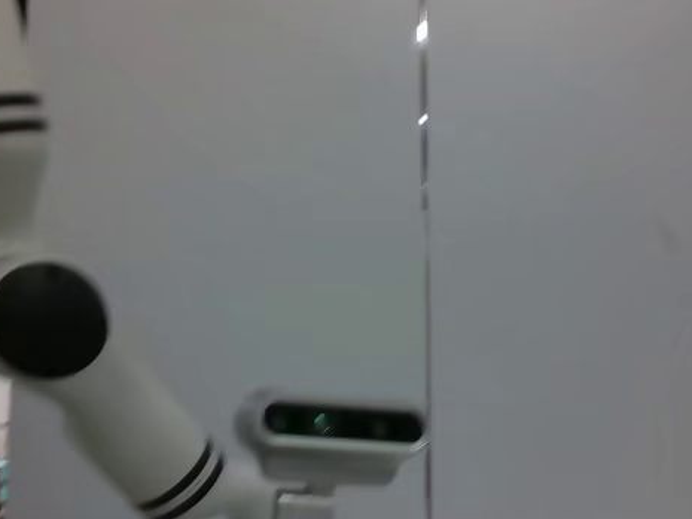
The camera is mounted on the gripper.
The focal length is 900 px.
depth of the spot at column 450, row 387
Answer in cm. 84.5 centimetres.
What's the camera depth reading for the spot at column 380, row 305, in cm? 85.6 centimetres.
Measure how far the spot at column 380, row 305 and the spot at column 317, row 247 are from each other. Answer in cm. 8.2 centimetres.
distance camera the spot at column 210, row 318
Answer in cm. 84.7 centimetres.
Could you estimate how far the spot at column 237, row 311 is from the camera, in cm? 84.9 centimetres.
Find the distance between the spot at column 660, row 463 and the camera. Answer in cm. 83.9 centimetres.
